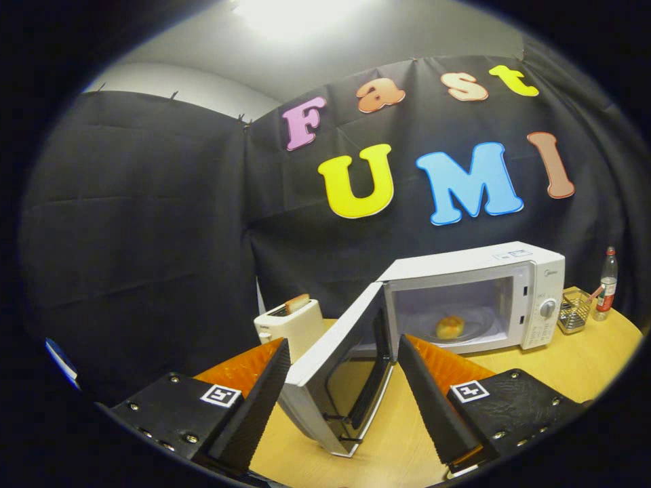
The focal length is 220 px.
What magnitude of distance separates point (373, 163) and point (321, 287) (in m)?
0.606

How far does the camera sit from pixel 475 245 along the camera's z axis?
627mm

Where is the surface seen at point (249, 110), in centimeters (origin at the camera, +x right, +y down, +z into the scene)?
(-75.6, -147.3, 167.0)

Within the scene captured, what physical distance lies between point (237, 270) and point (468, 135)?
1.136 metres

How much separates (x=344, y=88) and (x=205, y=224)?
971 millimetres

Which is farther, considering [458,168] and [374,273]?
[374,273]

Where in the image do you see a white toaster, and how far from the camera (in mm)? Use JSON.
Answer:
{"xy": [290, 324], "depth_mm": 526}

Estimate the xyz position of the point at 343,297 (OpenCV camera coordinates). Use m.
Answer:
(0.070, 0.246, 0.869)

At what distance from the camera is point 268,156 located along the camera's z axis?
3.344ft

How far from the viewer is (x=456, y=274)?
0.363 metres

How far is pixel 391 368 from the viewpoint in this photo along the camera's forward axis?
403 mm

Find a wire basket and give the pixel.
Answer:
[573,310]

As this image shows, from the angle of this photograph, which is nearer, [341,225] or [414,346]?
[414,346]

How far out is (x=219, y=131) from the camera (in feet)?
2.979

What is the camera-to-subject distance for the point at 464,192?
626 millimetres

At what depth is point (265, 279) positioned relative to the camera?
3.339 ft

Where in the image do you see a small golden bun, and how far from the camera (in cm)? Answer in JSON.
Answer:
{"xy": [449, 327], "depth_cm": 40.9}

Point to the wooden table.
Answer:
[548, 370]

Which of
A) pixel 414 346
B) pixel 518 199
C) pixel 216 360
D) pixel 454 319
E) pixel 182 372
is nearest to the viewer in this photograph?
pixel 414 346

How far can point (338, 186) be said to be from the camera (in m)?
0.860

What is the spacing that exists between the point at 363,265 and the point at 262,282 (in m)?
0.506

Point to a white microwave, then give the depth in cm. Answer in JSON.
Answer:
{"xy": [515, 271], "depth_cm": 30.7}

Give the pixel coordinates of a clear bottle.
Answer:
(608,282)
